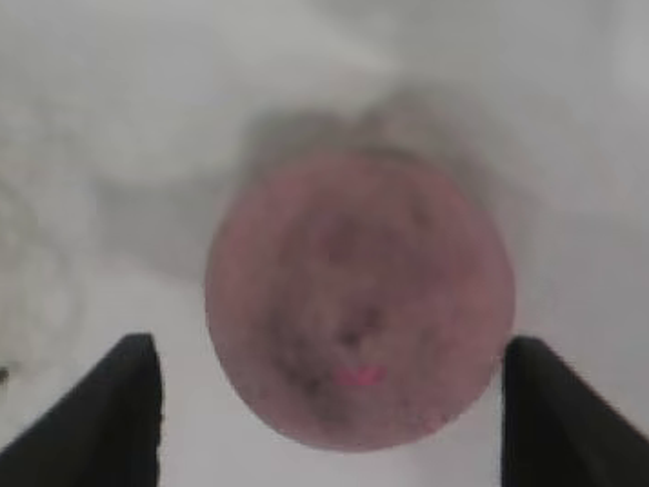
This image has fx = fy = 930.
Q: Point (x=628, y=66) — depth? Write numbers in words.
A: nineteen centimetres
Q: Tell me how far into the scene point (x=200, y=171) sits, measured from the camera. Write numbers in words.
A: twenty-one centimetres
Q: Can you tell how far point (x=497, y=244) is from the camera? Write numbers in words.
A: twenty centimetres
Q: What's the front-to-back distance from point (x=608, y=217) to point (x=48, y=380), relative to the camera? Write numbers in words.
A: three centimetres
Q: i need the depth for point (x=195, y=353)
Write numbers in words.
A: twenty-two centimetres
